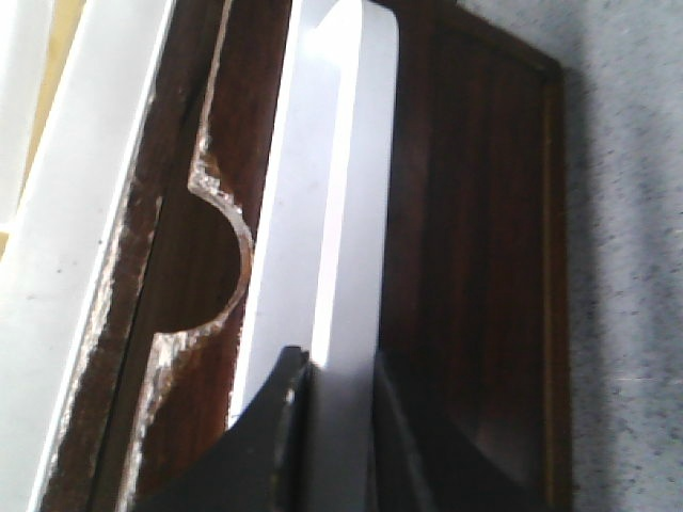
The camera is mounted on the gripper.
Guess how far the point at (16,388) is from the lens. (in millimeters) 155
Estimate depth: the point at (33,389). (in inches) 6.2
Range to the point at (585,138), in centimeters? 27.9
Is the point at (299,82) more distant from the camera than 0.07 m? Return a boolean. true
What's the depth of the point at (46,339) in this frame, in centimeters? 16.2
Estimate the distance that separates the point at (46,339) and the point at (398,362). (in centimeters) 11.8
